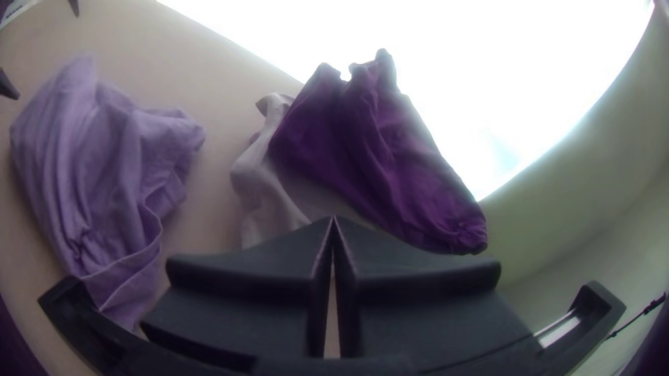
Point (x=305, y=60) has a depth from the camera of 21.7 inches.
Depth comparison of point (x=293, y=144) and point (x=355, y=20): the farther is point (x=355, y=20).
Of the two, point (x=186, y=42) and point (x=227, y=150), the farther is point (x=186, y=42).
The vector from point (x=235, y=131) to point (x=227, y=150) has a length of 1.5 inches.
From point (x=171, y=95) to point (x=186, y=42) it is 6.4 inches.
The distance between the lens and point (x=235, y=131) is 12.0 inches.
